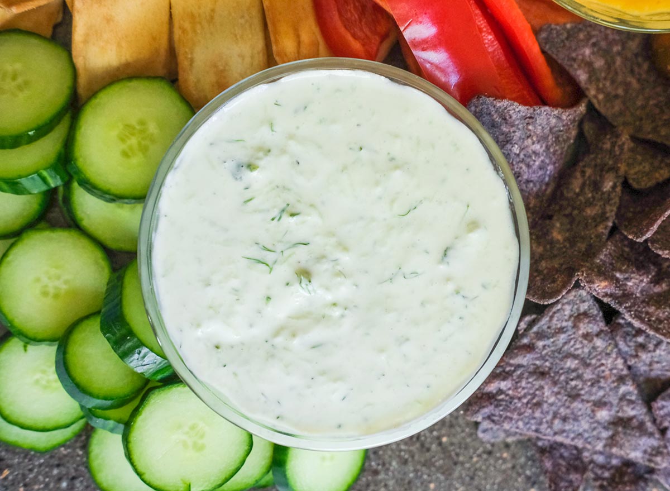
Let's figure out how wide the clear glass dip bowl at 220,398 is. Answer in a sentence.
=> For the clear glass dip bowl at 220,398, the width is 4.6 in.
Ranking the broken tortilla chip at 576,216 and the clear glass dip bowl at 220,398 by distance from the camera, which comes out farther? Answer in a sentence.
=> In this photo, of the broken tortilla chip at 576,216 and the clear glass dip bowl at 220,398, the more distant one is the broken tortilla chip.
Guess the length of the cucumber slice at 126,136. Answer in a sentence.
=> The longest visible dimension of the cucumber slice at 126,136 is 1.7 in.
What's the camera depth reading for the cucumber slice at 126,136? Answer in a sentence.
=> The distance from the camera to the cucumber slice at 126,136 is 11.8 in.
